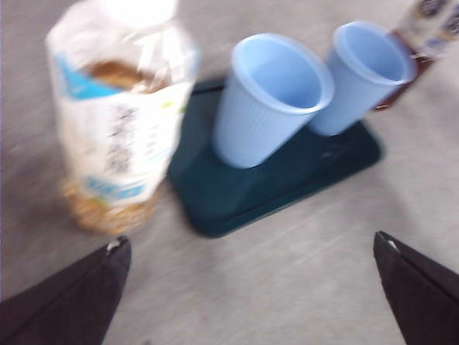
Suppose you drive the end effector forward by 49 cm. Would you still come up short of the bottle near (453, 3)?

Nope.

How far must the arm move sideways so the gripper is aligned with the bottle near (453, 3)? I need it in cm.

20.3 cm to the right.

